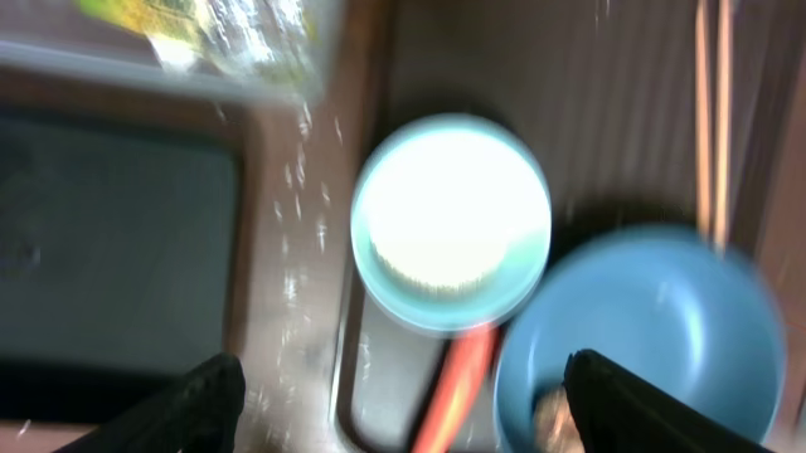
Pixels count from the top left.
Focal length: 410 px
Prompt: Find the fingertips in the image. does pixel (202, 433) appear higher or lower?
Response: lower

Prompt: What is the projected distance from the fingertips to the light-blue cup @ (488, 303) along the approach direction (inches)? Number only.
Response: 6

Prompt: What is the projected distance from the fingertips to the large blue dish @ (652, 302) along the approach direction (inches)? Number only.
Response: 7

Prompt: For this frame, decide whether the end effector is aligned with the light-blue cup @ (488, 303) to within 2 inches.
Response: no

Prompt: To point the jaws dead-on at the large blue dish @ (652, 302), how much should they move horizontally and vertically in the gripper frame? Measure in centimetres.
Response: right 19, down 11

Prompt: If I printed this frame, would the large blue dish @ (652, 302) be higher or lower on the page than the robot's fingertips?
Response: higher

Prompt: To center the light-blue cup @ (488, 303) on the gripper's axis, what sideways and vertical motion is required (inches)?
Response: right 2, down 3

